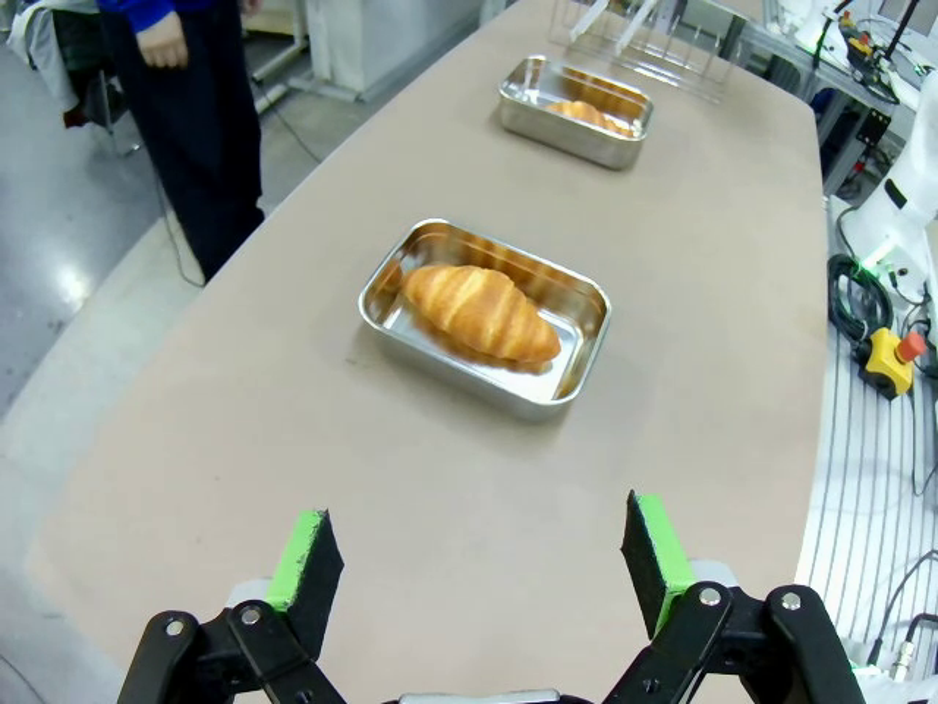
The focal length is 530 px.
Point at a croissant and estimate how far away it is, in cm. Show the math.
Location: (474, 304)
Opposite edges: (411, 272), (559, 346)
Size in pixels = √((559 − 411)² + (346 − 272)²) = 165 px
Real size ≈ 14.1 cm
Depth = focal length × real size ÷ size in pixels = 530 × 14.1 ÷ 165 = 45.3 cm
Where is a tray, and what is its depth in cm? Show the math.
Location: (572, 301)
Opposite edges: (451, 380), (517, 249)
Size in pixels = √((517 − 451)² + (380 − 249)²) = 147 px
Real size ≈ 12.5 cm
Depth = focal length × real size ÷ size in pixels = 530 × 12.5 ÷ 147 = 45.1 cm
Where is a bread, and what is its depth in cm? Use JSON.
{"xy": [581, 110], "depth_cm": 58.4}
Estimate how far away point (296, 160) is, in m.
1.81
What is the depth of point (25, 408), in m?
1.26
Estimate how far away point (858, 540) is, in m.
0.53
